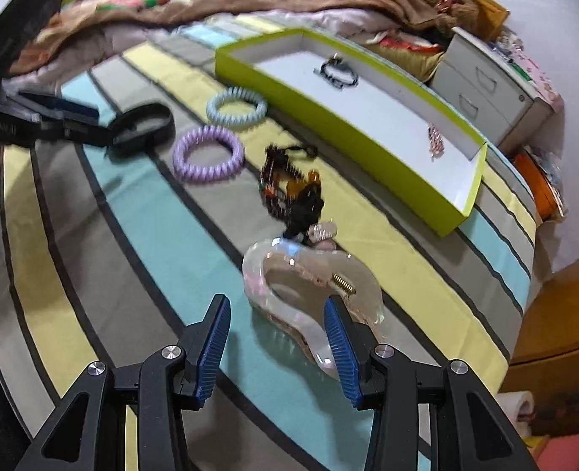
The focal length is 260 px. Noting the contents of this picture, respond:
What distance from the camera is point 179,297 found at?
0.135 m

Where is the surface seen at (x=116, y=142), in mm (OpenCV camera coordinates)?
(-133, -73, 160)

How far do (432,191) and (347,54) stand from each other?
0.727 ft

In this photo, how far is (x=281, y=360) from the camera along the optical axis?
13.0cm

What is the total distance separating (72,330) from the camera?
0.361 ft

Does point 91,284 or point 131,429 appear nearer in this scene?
point 131,429

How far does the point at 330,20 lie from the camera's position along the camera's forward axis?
1.773 feet

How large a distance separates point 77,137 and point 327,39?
305 millimetres

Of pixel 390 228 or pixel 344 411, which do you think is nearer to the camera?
pixel 344 411

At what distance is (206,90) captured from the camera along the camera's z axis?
22.0 cm

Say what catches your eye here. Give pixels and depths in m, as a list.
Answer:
- hair clip [311,291]: 0.127 m

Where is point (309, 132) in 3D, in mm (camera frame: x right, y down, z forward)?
(18, -88, 210)

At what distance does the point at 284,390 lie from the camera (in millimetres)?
122

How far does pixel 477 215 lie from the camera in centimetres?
20.6

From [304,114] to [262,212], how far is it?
0.095 meters

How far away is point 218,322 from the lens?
9.5 centimetres

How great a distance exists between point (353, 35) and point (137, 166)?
2.682 ft

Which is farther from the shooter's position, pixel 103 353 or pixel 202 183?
pixel 202 183
